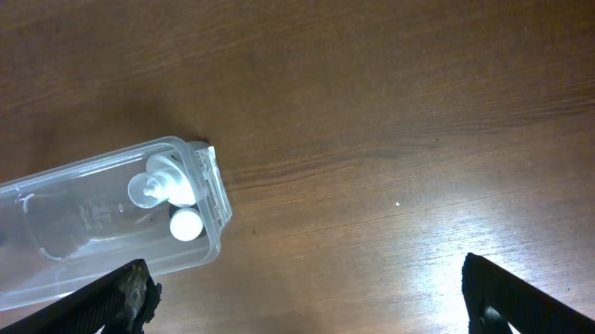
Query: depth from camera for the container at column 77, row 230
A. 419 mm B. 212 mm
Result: A
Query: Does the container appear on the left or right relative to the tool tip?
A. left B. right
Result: A
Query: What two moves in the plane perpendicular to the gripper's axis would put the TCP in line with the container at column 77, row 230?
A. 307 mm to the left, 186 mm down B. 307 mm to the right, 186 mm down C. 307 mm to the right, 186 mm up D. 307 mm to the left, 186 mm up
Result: A
